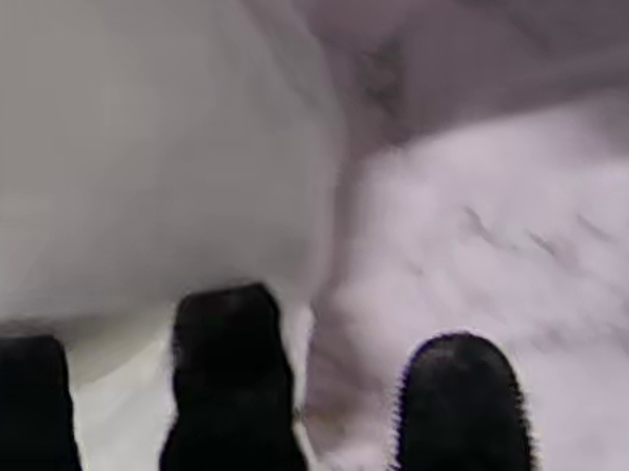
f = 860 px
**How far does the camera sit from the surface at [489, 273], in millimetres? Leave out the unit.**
220

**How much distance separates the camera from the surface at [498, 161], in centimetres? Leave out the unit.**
19.3

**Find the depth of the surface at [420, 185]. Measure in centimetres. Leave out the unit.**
20.1

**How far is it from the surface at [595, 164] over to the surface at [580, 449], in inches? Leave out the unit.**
4.2

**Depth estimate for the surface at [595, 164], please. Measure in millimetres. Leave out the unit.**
191

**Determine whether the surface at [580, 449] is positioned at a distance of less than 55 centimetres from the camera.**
yes

